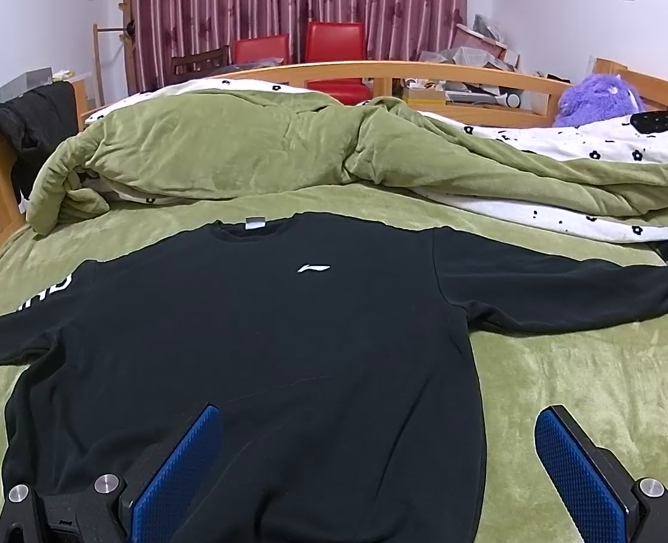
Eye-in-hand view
> how far apart the purple plush at (x=599, y=98) and the black sweatshirt at (x=253, y=349)
Measure in cm.
128.0 centimeters.
> what depth is the purple plush at (x=599, y=98) at
Measure in cm.
89.7 centimeters.
> Estimate the camera's range to the black sweatshirt at (x=253, y=349). Measure in cm.
41.4 centimeters.
> Judging by depth only, is the spot at (x=636, y=518) nearer to the viewer than the spot at (x=411, y=520)? (Y/N)
Y.
> What margin of depth does the spot at (x=512, y=101) have over the spot at (x=259, y=452)? Measure in cm.
159.1 centimeters.
